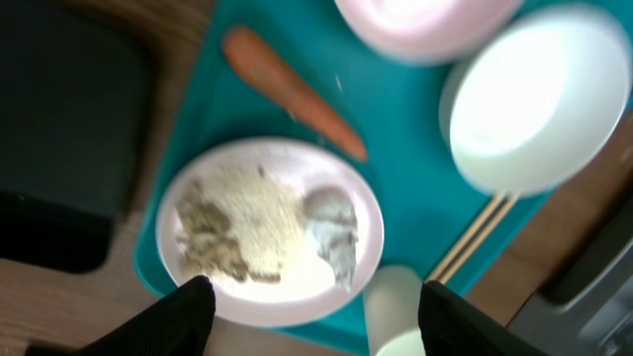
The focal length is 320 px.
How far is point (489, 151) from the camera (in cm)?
26.4
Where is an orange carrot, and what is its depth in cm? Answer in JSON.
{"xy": [255, 62], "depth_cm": 20.1}
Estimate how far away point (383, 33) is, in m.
0.211
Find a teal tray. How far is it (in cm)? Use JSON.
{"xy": [388, 98], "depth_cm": 24.4}
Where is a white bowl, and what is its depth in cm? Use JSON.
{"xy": [535, 98], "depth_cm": 24.8}
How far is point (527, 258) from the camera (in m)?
0.330
